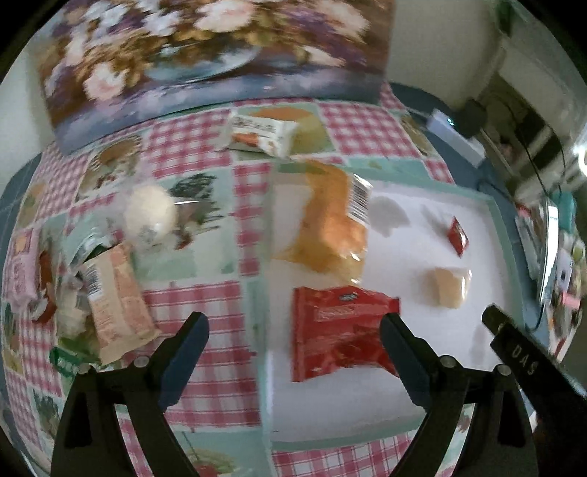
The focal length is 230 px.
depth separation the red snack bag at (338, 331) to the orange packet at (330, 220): 2.1 cm
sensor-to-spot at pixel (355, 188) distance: 17.1 cm
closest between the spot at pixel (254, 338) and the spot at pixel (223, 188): The spot at pixel (254, 338)
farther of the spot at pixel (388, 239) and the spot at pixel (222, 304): The spot at pixel (388, 239)
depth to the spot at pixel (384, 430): 12.8 cm
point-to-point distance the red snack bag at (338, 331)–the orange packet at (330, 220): 7.5 cm
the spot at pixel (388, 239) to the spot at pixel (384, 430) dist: 17.9 cm
